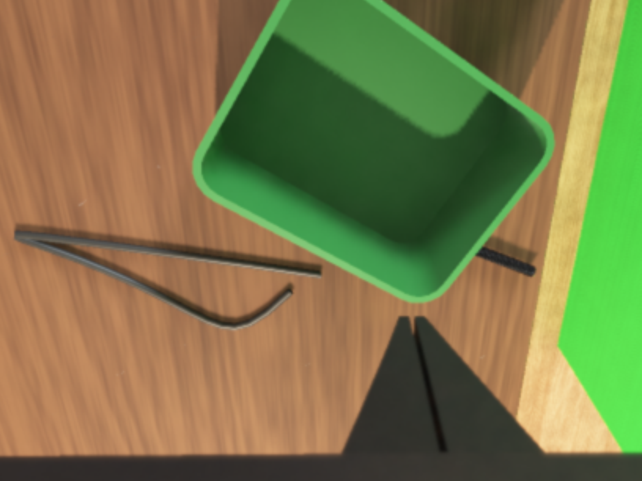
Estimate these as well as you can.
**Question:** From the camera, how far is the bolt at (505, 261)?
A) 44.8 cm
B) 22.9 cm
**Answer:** A)

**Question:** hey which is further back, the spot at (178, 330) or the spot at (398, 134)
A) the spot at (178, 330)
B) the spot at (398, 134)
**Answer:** A)

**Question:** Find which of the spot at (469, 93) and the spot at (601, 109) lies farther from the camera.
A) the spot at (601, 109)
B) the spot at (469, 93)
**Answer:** A)

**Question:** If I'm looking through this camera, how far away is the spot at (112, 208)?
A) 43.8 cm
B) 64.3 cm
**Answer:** A)

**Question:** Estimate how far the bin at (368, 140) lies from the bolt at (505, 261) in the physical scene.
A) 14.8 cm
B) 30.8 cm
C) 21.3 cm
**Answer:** A)

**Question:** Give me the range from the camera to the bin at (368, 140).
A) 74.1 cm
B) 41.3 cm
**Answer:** B)

